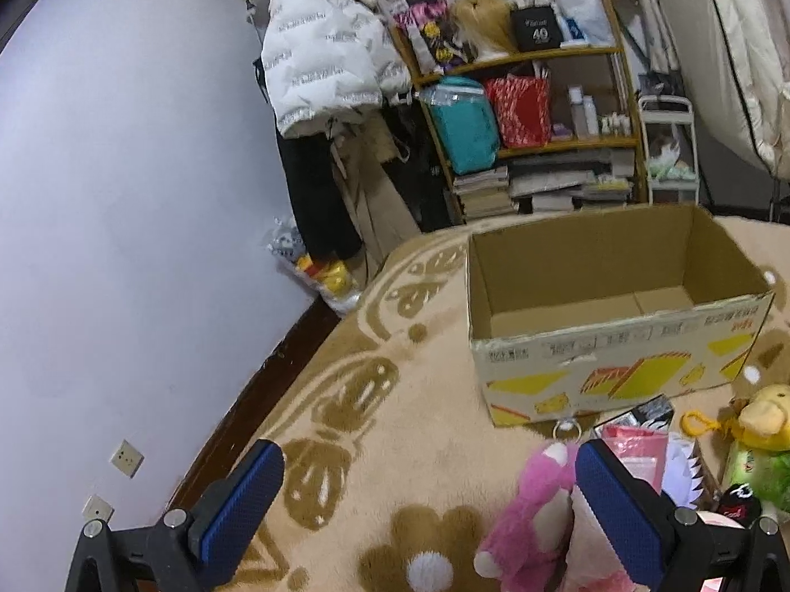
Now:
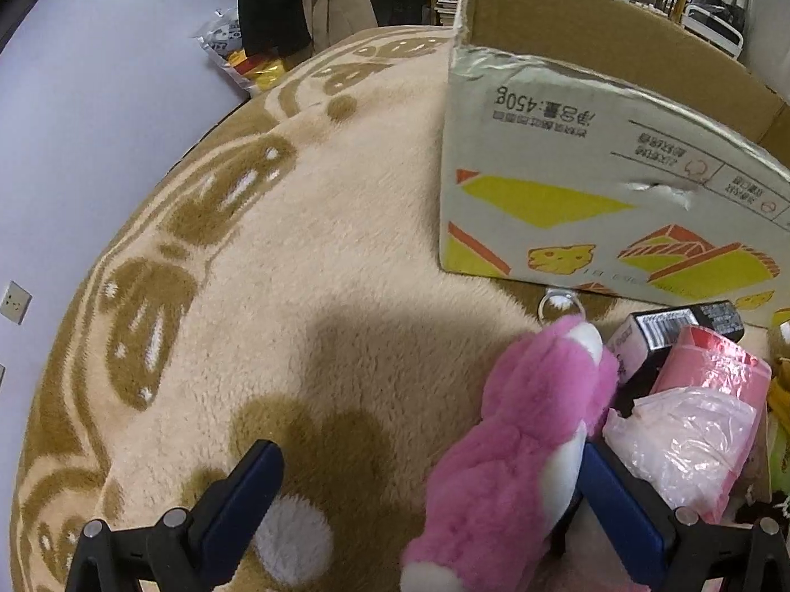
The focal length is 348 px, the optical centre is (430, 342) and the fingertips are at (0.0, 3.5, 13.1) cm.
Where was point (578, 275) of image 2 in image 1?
[568, 409]
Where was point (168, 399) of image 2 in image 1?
[343, 517]
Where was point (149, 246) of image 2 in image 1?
[308, 432]
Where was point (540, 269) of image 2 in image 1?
[545, 412]
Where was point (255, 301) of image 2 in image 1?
[394, 459]
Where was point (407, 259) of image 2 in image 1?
[476, 425]
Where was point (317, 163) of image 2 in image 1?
[412, 374]
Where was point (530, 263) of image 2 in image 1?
[538, 411]
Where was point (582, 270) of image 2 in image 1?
[567, 406]
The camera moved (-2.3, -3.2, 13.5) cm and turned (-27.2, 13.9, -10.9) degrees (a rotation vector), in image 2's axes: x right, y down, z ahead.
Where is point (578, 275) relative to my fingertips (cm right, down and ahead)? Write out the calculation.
Same point in image 1: (568, 409)
Lens distortion: small
With the camera's turn undone = (568, 409) rotated by (27.2, -13.9, 10.9) degrees = (479, 258)
Disparity in x = 479 - 578 = -99 px
Pixels from centre = 479 - 430 = 49 px
Depth = (focal length * move right - pixels from centre * move ahead) / disparity = (348 * (-2.3) - 49 * 13.5) / (-99) = (-800.4 - 661.5) / (-99) = -1461.9 / (-99) = 14.8 cm
Right of the camera ≈ 6.8 cm
Down from the camera ≈ -3.1 cm
Offset = (right, down, depth) - fingertips = (6.8, -3.1, 14.8) - (0.0, 3.5, 13.1) = (6.8, -6.6, 1.7) cm
If I closed now, would that point be between the fingertips? no
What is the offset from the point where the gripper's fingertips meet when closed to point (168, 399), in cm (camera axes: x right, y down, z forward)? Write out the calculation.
Same point in image 1: (343, 517)
Lens distortion: too large to triangulate
Depth by eye ≈ 14.0 cm
Right of the camera ≈ -13.5 cm
Down from the camera ≈ 2.9 cm
Offset = (right, down, depth) - fingertips = (-13.5, 2.9, 14.0) - (0.0, 3.5, 13.1) = (-13.5, -0.6, 0.9) cm
If I closed now, would that point be between the fingertips? no
